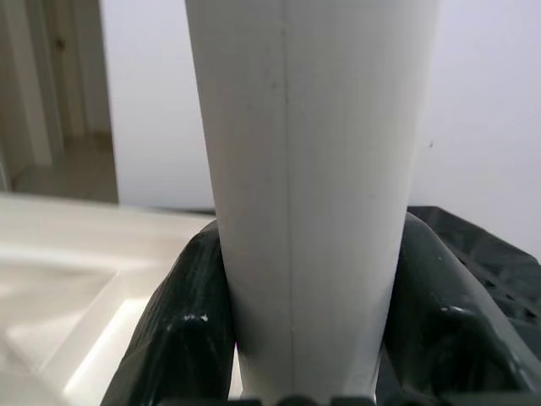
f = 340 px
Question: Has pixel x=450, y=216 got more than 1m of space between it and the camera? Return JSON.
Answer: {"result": false}

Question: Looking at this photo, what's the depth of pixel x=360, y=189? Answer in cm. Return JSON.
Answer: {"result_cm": 5.3}

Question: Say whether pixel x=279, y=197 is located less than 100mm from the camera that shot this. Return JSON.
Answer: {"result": true}

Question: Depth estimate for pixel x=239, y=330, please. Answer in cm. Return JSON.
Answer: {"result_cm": 7.1}

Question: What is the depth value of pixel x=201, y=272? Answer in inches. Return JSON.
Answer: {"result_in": 2.5}

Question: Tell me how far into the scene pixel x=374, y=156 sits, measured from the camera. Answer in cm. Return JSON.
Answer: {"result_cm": 5.3}

